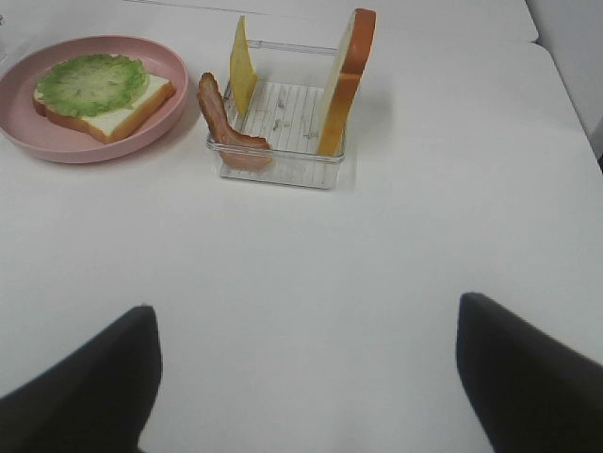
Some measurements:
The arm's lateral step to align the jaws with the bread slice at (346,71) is 5 cm to the right.
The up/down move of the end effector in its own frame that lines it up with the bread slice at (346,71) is 4 cm up.
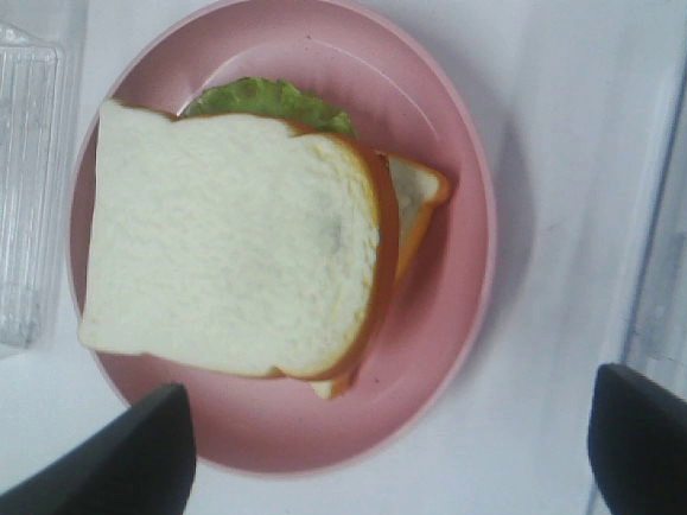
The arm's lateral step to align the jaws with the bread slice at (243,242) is 5 cm to the left.
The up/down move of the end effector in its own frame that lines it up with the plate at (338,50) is 7 cm up.
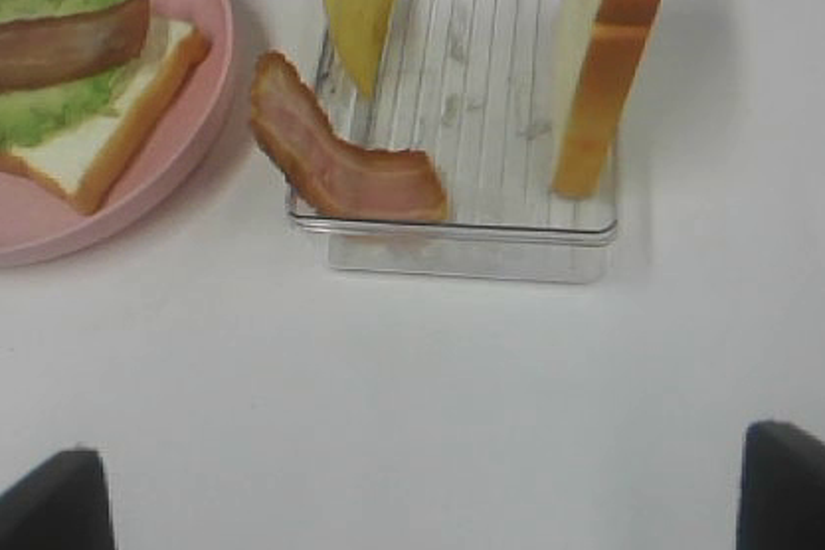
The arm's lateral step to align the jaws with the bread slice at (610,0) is 7 cm to the right.
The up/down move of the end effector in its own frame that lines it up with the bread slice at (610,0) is 3 cm up.
